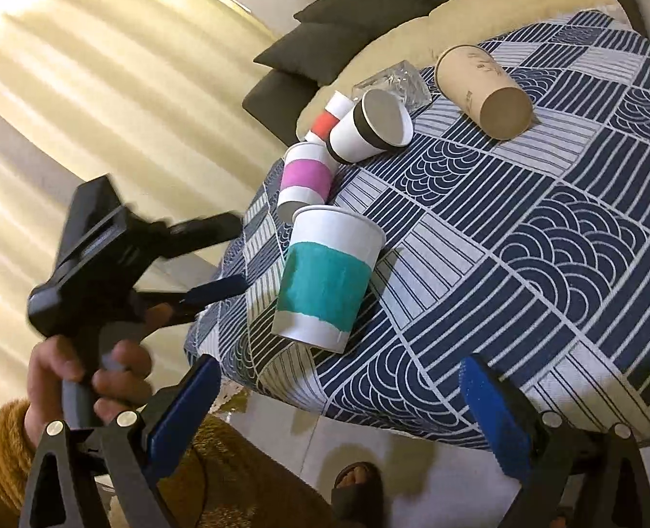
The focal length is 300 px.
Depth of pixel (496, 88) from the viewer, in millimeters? 164 mm or so.
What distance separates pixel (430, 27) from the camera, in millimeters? I'd say 654 mm.
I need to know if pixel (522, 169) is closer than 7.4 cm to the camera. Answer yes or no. No
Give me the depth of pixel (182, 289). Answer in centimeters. Its depth is about 91.5 cm.
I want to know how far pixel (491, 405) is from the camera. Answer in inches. Depth: 3.0 in.
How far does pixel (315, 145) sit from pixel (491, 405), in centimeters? Looks like 34.6 cm.
